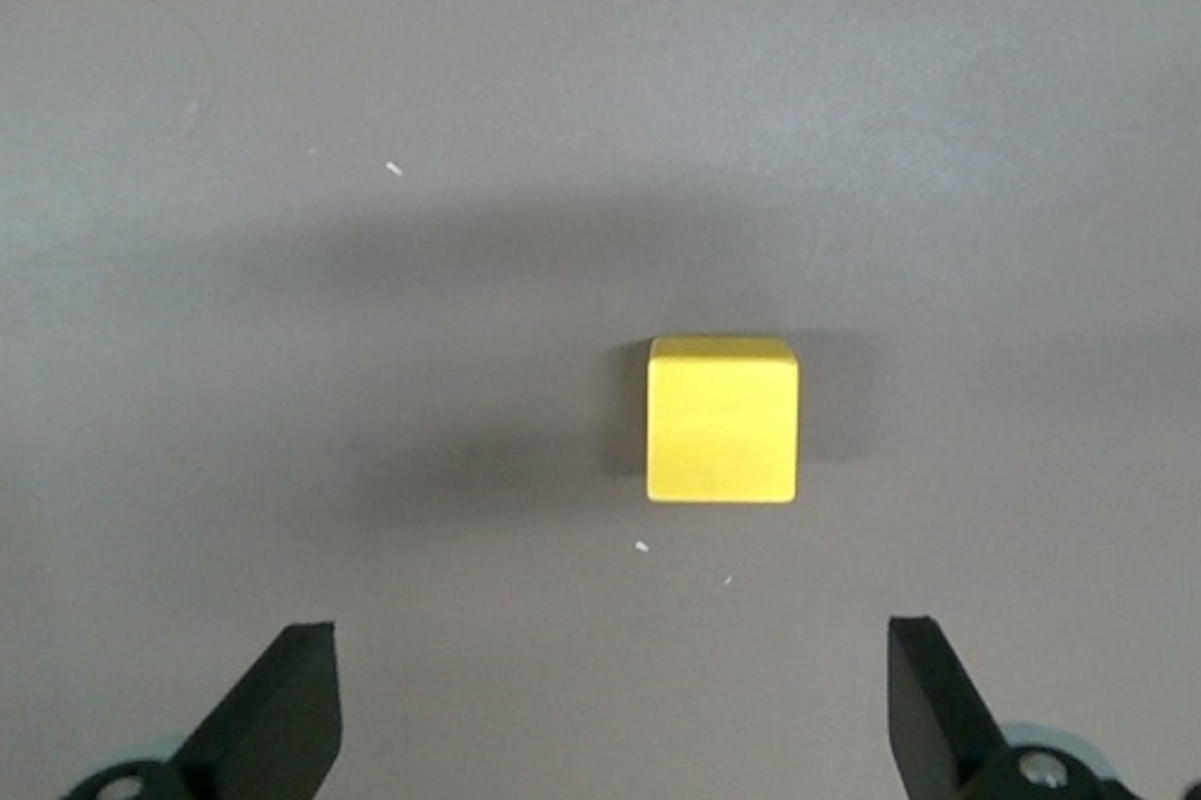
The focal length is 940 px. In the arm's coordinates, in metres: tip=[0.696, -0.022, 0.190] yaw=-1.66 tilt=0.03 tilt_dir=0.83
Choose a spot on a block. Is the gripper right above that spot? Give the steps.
Block: at (718, 419)
Where the gripper would land: (649, 432)
Gap right in the picture ≈ 0.023 m
Gap up in the picture ≈ 0.004 m
Picture right, in the arm's axes = (cos(yaw), sin(yaw)) = (cos(-1.66), sin(-1.66)) = (-0.089, -0.996)
Picture up, in the arm's axes = (-sin(yaw), cos(yaw)) = (0.996, -0.089)
Move = gap right · picture right + gap up · picture up = 0.023 · (-0.089, -0.996) + 0.004 · (0.996, -0.089) = (0.002, -0.023) m
New position = tip + move = (0.696, -0.022) + (0.002, -0.023) = (0.698, -0.045) m
Distance to move = √(0.002² + (-0.023)²) = 0.023 m
Lined up (within 0.02 m)? 0.023 ≥ 0.02, so no
